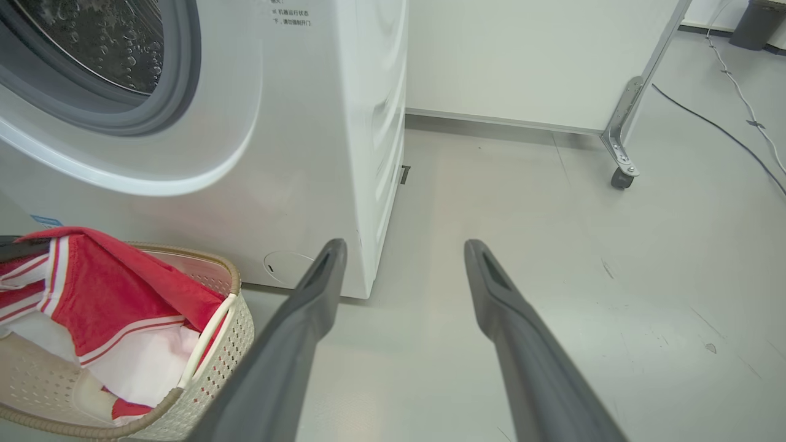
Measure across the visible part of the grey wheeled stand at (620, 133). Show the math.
Actual size ≈ 25.5 cm
Edge pixels: (618, 188), (623, 92)
Apparent size = √((623 − 618)² + (188 − 92)²) = 96 px
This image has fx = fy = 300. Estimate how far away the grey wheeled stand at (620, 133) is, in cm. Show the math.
Depth = focal length × actual size ÷ apparent size = 300 × 25.5 ÷ 96 = 79.7 cm
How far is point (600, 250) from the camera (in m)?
0.632
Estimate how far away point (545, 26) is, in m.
0.689
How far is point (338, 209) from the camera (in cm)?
35.1
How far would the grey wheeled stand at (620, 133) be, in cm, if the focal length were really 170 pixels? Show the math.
Depth = focal length × actual size ÷ apparent size = 170 × 25.5 ÷ 96 = 45.2 cm
